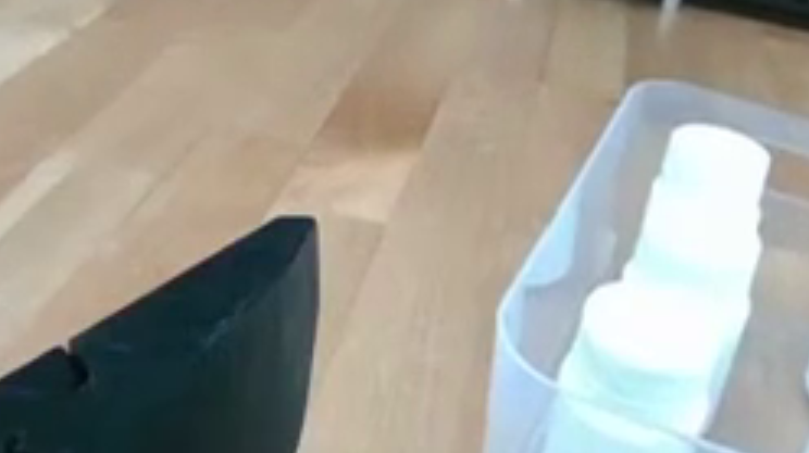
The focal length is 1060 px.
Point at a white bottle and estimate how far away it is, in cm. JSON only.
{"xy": [634, 373], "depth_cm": 26.9}
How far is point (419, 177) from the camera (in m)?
0.469
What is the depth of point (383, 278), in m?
0.396
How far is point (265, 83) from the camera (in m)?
0.524
